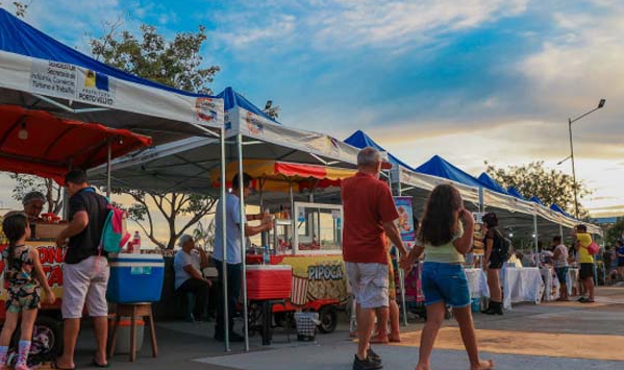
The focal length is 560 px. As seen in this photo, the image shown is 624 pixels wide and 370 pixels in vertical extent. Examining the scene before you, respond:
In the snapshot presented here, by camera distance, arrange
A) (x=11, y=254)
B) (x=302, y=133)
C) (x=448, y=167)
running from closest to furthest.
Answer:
(x=11, y=254) → (x=302, y=133) → (x=448, y=167)

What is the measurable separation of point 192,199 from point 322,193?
9739mm

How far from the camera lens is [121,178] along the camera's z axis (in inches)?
437

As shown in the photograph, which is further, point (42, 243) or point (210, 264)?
point (210, 264)

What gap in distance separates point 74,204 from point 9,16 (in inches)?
107

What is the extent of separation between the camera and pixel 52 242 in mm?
5946

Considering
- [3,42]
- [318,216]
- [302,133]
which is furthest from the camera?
[318,216]

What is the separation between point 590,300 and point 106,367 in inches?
507

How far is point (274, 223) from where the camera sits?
354 inches

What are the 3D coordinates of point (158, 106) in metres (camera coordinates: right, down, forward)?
(-1.74, -0.89, 6.26)

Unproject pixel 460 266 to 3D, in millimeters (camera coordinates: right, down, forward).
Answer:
(1239, 682, 4727)

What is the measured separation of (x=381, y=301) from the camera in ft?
16.9

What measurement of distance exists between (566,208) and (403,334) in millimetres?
45904

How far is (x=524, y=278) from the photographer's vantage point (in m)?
14.4

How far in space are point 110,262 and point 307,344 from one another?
269 centimetres

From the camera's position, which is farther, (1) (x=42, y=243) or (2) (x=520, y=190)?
(2) (x=520, y=190)

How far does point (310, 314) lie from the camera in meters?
7.13

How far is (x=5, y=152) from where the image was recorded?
733cm

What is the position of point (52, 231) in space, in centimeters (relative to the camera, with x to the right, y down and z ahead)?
(-294, 53, 611)

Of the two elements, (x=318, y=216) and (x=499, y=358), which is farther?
(x=318, y=216)

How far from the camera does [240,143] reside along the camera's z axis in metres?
6.81

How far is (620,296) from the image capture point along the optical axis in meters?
17.3

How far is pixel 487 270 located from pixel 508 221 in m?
13.4
